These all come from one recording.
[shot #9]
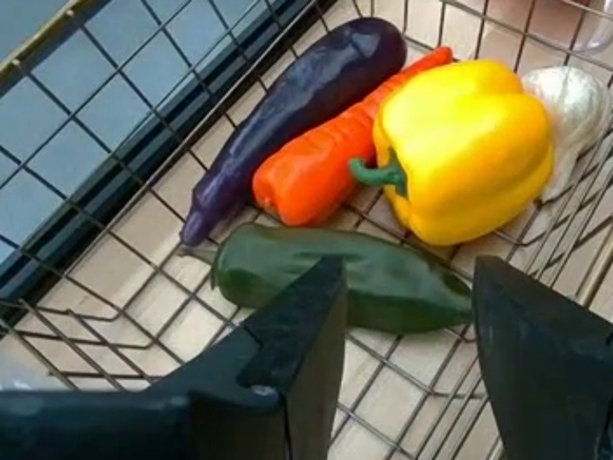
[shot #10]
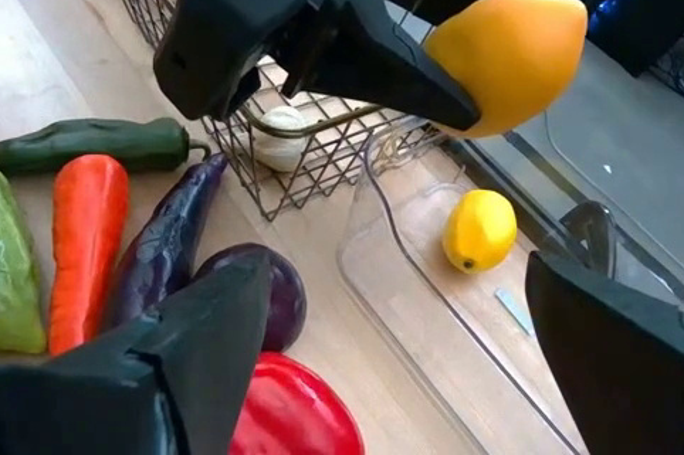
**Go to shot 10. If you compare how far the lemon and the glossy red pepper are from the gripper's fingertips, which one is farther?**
lemon

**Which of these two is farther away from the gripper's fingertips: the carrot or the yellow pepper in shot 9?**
carrot

